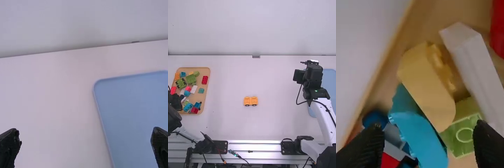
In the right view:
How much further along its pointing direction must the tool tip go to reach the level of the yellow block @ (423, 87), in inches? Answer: 0.8 in
